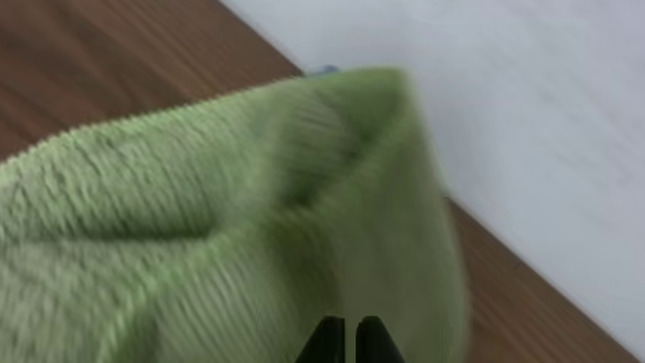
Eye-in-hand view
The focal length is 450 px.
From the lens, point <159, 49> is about 0.29 m away.
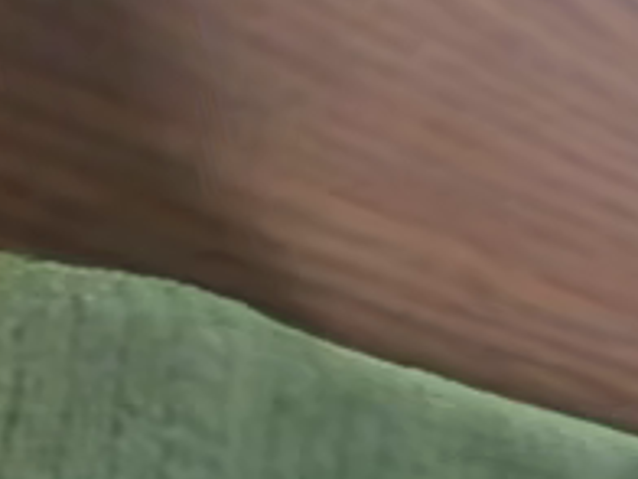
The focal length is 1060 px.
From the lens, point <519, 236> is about 0.21 m away.
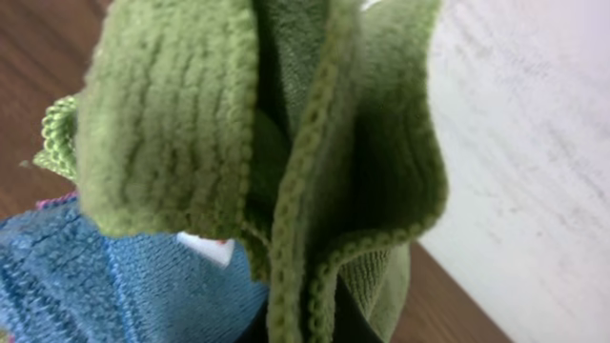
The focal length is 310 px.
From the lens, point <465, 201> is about 0.29 m away.
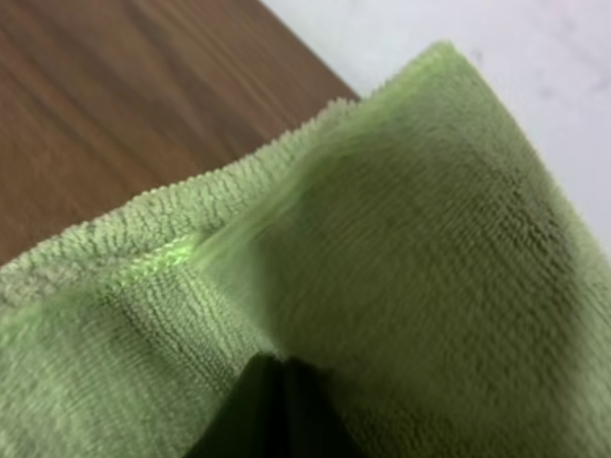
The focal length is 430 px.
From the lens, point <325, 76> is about 0.28 m away.
